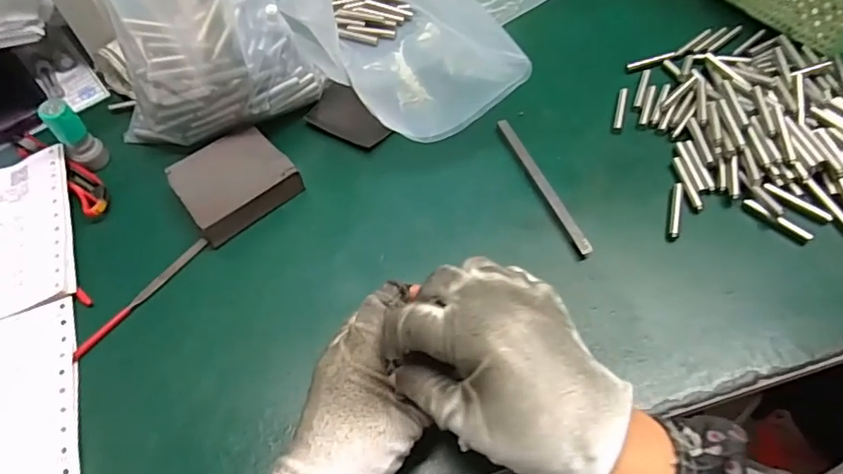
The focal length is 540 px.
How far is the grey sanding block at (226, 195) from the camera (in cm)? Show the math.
Edges: (190, 216), (287, 156)
True span: about 8.7 cm
Span in pixels = sqrt((287 - 190)^2 + (216 - 156)^2) = 114 px
Distance = focal length * true span / span in pixels = 540 * 8.7 / 114 = 41.2 cm
